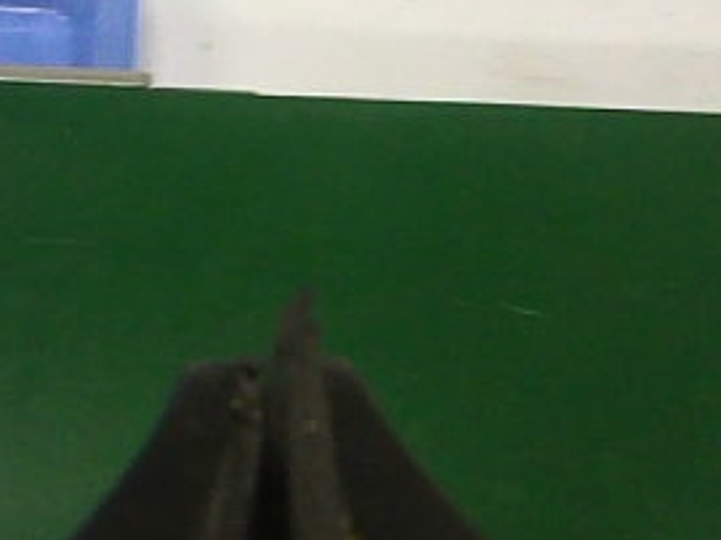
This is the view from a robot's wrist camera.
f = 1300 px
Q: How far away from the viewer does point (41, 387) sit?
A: 34.4 cm
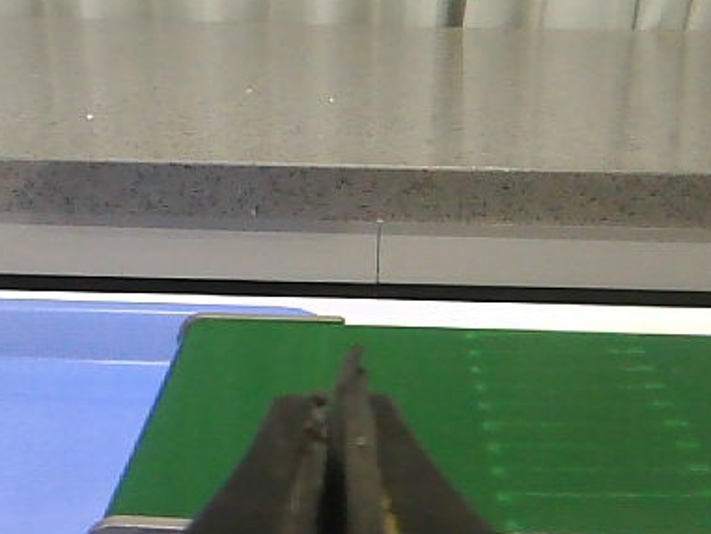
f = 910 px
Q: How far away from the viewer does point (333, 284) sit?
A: 64.6 cm
